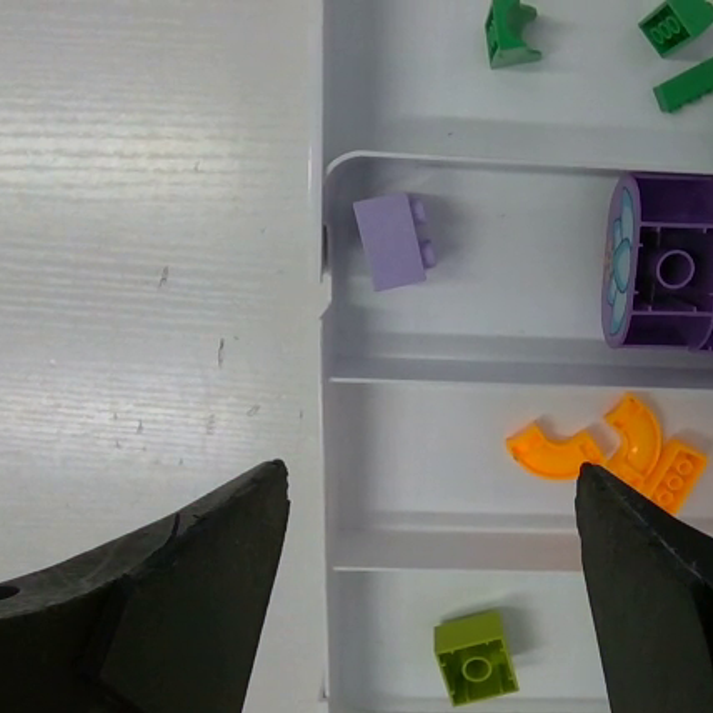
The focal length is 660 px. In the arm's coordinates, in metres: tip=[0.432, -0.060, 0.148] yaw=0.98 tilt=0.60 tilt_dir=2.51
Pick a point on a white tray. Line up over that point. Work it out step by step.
White tray: at (442, 365)
Going straight down, the gripper lands at: (435, 362)
Offset right in the image: about 0.003 m
Offset up in the image: about -0.002 m
Image right, in the arm's axes = (cos(yaw), sin(yaw)) = (cos(0.98), sin(0.98)) = (0.557, 0.830)
Image up, in the arm's axes = (-sin(yaw), cos(yaw)) = (-0.830, 0.557)
Move = offset right * image right + offset up * image up = 0.003 * (0.557, 0.830) + (-0.002) * (-0.830, 0.557) = (0.003, 0.001) m
New position = tip + move = (0.432, -0.060) + (0.003, 0.001) = (0.435, -0.059) m
Distance to move = sqrt(0.003^2 + 0.001^2) = 0.003 m
Lined up already (within 0.02 m)? 0.003 < 0.02, so yes
